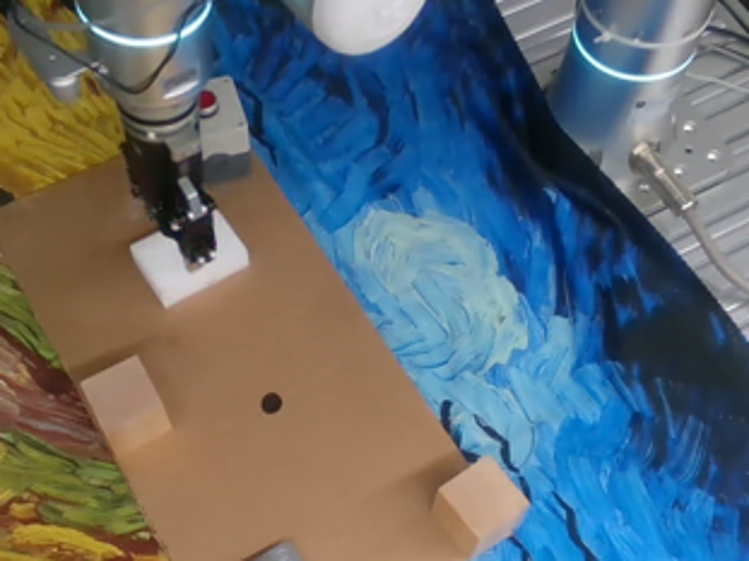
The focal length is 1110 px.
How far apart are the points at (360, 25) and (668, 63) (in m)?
0.432
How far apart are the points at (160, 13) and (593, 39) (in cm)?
47.2
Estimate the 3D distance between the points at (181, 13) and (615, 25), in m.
0.444
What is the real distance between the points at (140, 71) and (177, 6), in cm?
6.8
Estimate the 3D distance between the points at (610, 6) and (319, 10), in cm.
38.7
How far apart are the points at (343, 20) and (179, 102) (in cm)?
18.0
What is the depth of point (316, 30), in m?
0.777
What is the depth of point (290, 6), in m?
0.789
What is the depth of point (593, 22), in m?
1.067
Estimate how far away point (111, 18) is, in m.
0.797
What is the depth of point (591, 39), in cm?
108.3
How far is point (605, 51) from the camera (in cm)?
107.6
